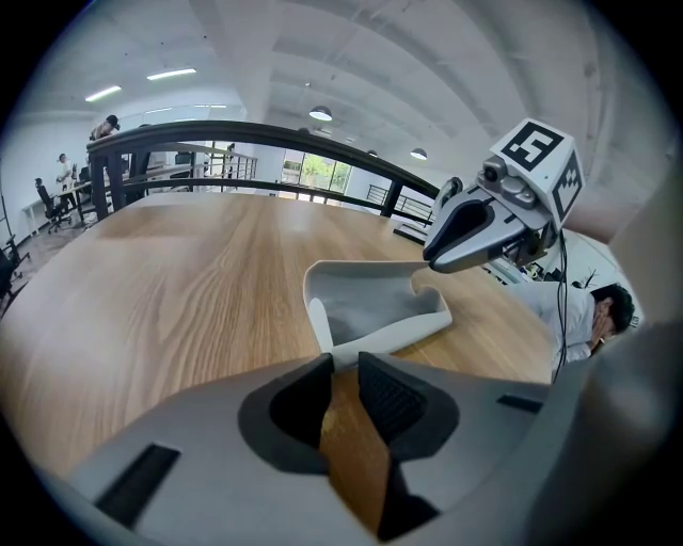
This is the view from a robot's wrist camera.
[request] I want to know how far the dark railing @ x=266, y=138 is from the camera. Answer in mm.
[reply] 479 millimetres.
[request] Compute the depth of the spot at x=435, y=175 in camera coordinates. Answer in mm.
[reply] 4774 millimetres.
[request] Give the depth of the spot at x=397, y=176 relative to the camera. Answer in mm.
[reply] 761 millimetres.
